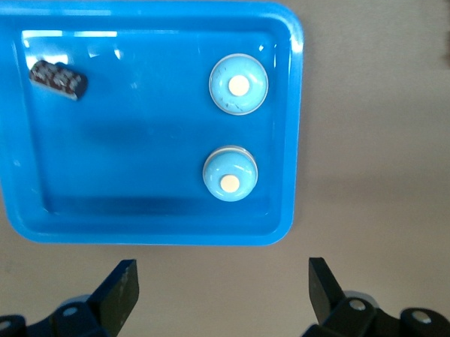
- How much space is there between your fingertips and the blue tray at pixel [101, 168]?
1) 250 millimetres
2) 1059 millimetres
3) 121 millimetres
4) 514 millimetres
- 1) 250 millimetres
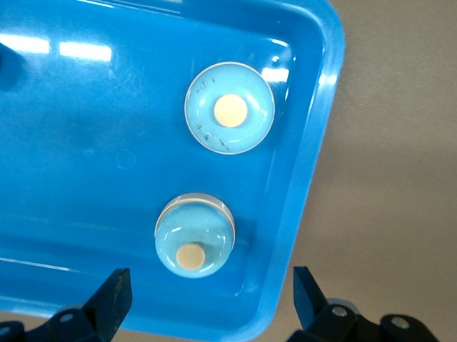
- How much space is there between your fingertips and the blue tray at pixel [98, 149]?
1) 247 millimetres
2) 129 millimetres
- 2) 129 millimetres
